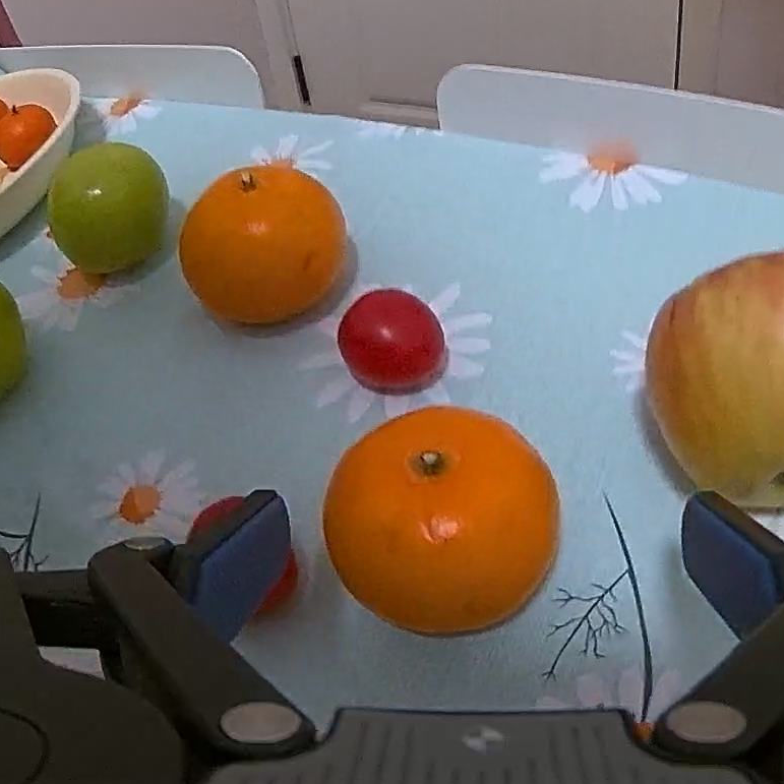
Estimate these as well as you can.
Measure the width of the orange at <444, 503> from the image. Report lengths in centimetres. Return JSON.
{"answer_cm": 5.6}
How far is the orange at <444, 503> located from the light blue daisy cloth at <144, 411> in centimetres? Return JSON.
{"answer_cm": 13.5}
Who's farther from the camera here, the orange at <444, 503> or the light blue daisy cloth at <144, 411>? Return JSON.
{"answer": "light blue daisy cloth"}
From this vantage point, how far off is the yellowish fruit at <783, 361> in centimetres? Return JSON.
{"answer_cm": 16.1}
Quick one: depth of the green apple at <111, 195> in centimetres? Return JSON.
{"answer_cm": 27.0}
